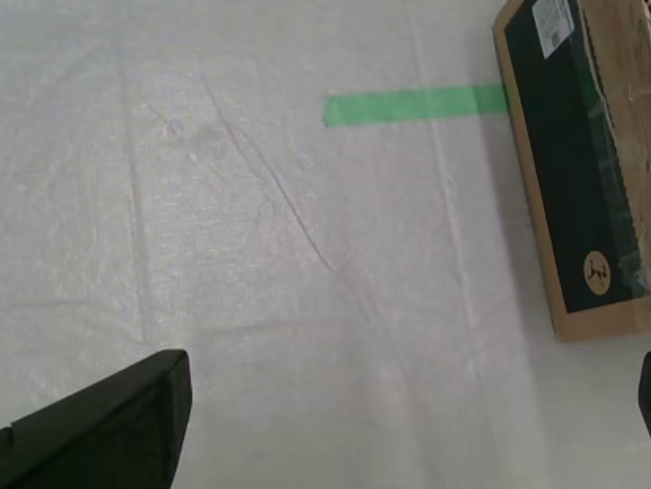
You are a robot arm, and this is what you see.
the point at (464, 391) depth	33 cm
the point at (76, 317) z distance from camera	31 cm
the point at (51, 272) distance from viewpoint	31 cm
